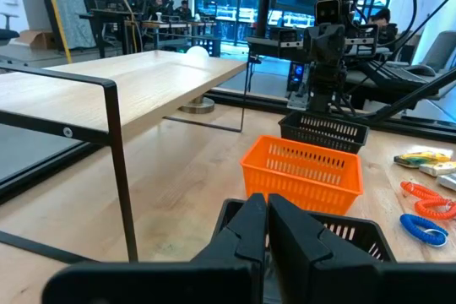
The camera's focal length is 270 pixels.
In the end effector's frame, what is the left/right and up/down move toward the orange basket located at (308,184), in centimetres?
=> Go 7.4 cm right and 9.1 cm down.
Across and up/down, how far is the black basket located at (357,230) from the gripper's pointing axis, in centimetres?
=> It's 10.9 cm right and 11.0 cm down in the gripper's frame.
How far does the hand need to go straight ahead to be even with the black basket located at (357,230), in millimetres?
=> Close to 135 mm.
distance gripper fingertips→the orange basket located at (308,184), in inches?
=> Something like 9.2 in.
